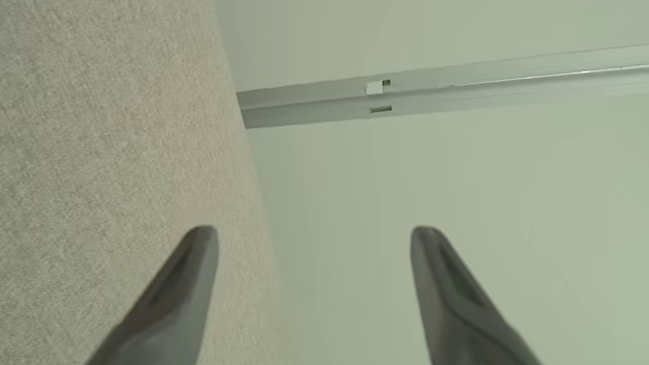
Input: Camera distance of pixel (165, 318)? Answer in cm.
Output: Around 7.7 centimeters.
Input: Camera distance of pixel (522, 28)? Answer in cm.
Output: Around 69.6 centimeters.
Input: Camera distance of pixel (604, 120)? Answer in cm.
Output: Around 76.1 centimeters.
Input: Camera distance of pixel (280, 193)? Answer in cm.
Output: Around 88.1 centimeters.
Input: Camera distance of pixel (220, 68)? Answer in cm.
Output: Around 38.8 centimeters.
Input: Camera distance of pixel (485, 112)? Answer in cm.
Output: Around 77.1 centimeters.
